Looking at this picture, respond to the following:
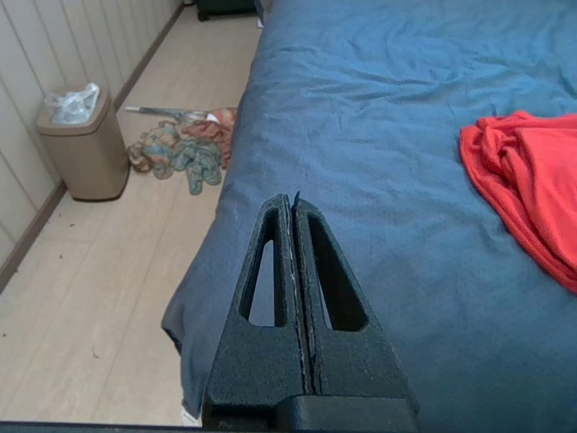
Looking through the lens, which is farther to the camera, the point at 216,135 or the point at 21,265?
the point at 216,135

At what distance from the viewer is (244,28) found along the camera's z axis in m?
1.820

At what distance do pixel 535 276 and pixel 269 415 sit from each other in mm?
435

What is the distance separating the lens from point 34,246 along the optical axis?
3.233ft

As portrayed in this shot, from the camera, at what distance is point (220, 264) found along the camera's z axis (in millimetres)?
426

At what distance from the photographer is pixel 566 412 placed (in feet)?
1.289

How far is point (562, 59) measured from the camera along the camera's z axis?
2.403 feet

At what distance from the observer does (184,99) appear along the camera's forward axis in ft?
4.779

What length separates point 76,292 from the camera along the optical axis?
0.911 m

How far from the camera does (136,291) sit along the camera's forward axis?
92.8 cm

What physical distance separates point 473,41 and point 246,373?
847 mm

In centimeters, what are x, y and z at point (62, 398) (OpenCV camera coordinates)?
(-46.6, 37.5, 76.0)

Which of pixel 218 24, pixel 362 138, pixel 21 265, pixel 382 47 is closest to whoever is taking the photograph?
pixel 362 138

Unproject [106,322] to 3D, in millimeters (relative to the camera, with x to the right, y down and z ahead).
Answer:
(-424, 246, 870)

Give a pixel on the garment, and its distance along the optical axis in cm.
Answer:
[561, 186], 45.3 cm

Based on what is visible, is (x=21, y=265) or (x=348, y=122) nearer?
(x=348, y=122)

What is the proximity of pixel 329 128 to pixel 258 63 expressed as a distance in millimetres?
257

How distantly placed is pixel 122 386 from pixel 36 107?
73.5cm
